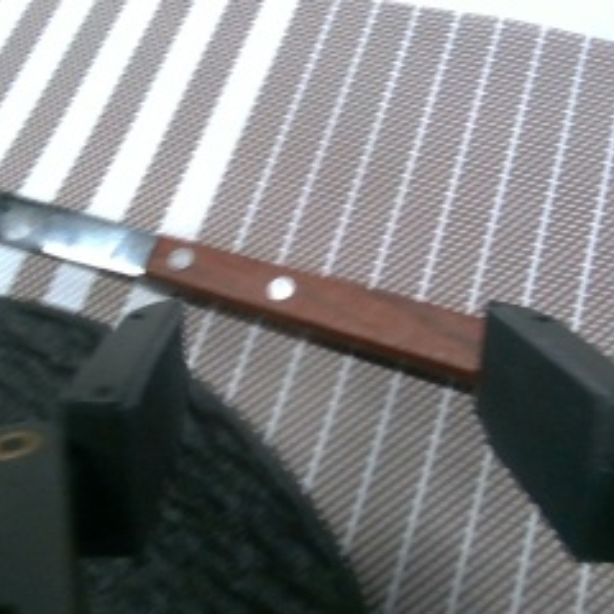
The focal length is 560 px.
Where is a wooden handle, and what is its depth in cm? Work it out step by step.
Pixel: (410, 333)
Endpoints: (309, 330), (324, 278)
Span in the image = sqrt((324 - 309)^2 + (330 - 278)^2) = 54 px
Physical span: about 1.3 cm
Distance = focal length * physical span / span in the image = 560 * 1.3 / 54 = 13.5 cm
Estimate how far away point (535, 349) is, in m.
0.081
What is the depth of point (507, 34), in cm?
16.6
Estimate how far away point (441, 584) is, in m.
0.123
